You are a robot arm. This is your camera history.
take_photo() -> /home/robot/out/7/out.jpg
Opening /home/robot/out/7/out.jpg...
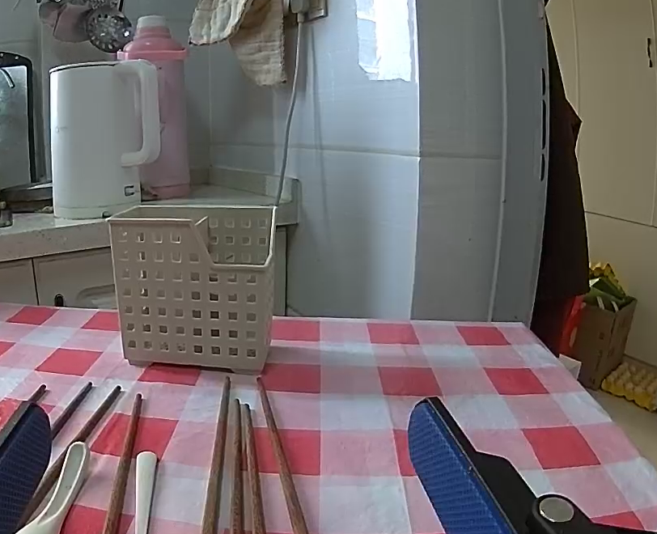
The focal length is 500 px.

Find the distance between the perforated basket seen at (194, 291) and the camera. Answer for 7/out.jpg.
About 17.1 inches.

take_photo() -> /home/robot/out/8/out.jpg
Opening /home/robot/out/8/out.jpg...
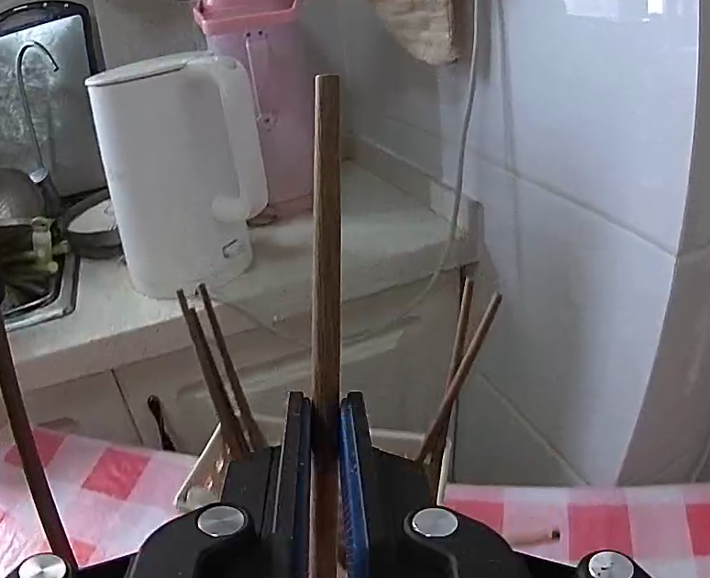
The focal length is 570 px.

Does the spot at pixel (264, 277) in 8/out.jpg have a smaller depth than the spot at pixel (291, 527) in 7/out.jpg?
Nope.

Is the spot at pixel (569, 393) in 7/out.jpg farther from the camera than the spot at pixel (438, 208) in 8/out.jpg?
Nope.

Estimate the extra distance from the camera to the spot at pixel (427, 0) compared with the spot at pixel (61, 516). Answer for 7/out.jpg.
About 13.9 inches.

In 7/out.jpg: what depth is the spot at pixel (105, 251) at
About 28.0 inches.

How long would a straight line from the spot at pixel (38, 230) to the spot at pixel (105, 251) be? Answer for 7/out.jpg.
About 4.5 inches.

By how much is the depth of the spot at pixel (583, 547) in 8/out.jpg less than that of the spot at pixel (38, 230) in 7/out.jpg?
8.9 inches.

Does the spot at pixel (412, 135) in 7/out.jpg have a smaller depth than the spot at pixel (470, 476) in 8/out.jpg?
Yep.

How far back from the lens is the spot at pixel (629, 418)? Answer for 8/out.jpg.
About 19.4 inches.

